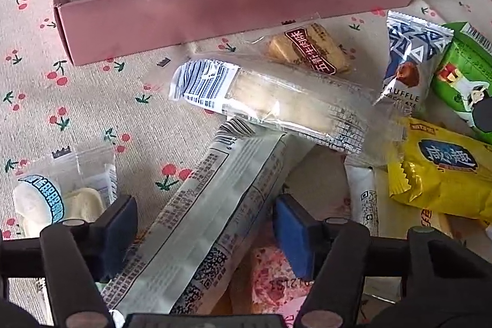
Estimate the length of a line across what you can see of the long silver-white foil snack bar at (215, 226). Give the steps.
Physical size ≈ 3.3 cm
Endpoints: (174, 196), (246, 250)
Apparent size = √((246 − 174)² + (250 − 196)²) = 90 px
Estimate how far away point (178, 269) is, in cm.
11.8
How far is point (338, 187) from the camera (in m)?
0.185
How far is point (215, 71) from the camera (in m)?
0.186
